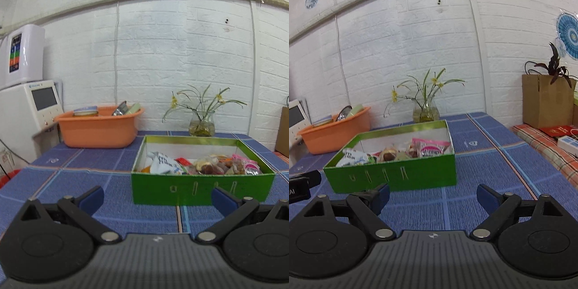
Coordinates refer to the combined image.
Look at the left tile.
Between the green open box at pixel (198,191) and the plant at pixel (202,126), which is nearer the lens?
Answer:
the green open box
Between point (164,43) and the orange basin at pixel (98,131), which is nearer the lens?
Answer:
the orange basin at pixel (98,131)
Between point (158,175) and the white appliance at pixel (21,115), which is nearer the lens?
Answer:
point (158,175)
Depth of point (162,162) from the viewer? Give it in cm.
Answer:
29.5 cm
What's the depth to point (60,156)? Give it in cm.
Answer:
50.2 cm
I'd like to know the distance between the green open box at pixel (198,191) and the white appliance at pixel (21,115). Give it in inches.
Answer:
27.7 in
